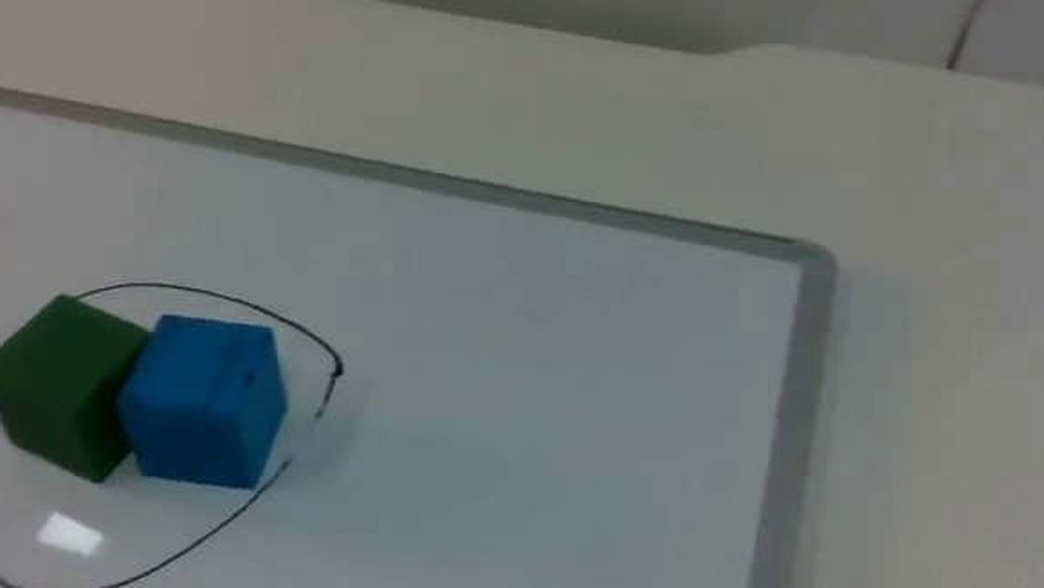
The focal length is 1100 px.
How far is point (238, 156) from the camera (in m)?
0.61
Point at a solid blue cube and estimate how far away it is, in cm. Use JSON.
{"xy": [204, 397], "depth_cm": 42.6}
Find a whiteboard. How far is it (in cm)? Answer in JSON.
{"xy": [545, 480], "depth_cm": 46.3}
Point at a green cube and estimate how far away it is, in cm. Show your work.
Pixel: (56, 376)
Edge pixels: (32, 453), (100, 310)
Size in the image = sqrt((100 - 32)^2 + (453 - 310)^2) = 158 px
Physical size: about 6.7 cm
Distance = focal length * physical size / size in the image = 1100 * 6.7 / 158 = 46.6 cm
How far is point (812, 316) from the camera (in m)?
0.53
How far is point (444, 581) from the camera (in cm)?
43.1
